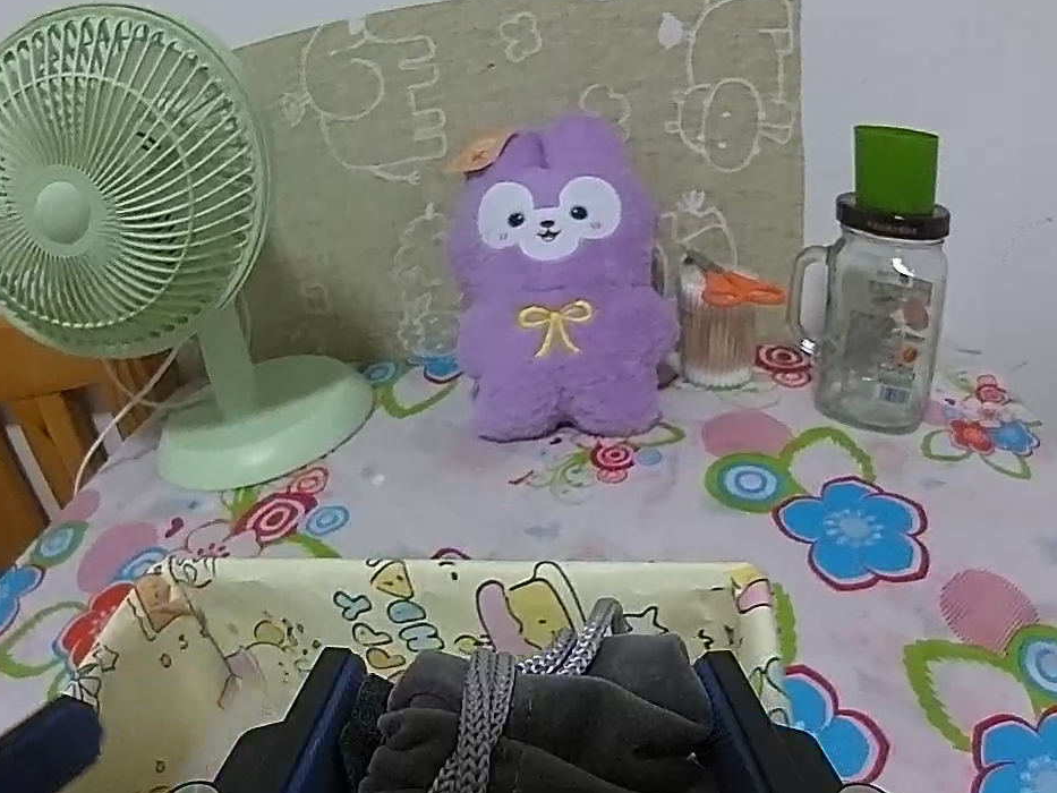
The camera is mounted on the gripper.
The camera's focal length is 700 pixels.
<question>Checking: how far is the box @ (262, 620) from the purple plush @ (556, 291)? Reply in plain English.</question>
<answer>The box @ (262, 620) and the purple plush @ (556, 291) sit about 270 mm from each other.</answer>
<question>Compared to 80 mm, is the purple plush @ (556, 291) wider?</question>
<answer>yes</answer>
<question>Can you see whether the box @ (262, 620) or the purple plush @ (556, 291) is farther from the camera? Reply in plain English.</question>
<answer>In terms of distance to the camera, between the box @ (262, 620) and the purple plush @ (556, 291) the larger belongs to the purple plush.</answer>
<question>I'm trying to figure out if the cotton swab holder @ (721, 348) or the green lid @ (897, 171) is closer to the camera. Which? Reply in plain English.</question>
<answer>Between the cotton swab holder @ (721, 348) and the green lid @ (897, 171), the one closer to the camera is the green lid.</answer>
